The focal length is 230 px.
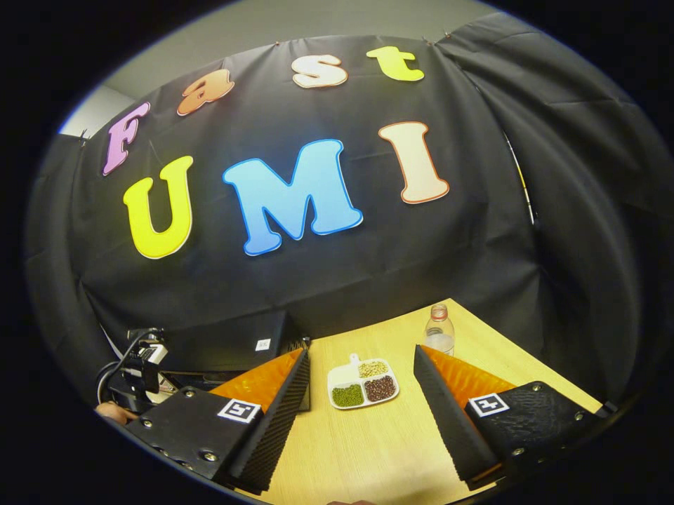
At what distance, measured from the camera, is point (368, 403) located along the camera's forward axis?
0.365 meters

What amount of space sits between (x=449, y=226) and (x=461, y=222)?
49 mm

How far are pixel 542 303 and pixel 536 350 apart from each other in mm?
248

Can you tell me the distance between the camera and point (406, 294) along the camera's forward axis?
0.667m

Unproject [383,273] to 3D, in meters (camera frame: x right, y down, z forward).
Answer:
(0.136, 0.068, 0.643)

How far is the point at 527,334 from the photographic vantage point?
2.031 feet

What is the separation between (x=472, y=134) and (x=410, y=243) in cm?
49.2

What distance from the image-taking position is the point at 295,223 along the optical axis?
1.928 feet

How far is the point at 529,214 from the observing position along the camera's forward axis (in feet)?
1.944

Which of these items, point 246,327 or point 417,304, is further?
point 417,304

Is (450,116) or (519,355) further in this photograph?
(450,116)

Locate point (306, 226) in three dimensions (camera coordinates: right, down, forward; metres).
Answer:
(-0.082, -0.080, 0.596)

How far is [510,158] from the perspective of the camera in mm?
559

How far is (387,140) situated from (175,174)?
648 mm

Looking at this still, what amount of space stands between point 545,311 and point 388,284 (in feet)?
2.324

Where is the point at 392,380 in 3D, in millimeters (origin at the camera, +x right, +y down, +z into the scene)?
(118, 327, 419)

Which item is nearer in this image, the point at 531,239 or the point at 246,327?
the point at 246,327

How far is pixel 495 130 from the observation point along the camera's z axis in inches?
21.22

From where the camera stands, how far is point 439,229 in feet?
2.047

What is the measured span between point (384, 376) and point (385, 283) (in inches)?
12.16

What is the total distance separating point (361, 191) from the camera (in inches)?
23.21
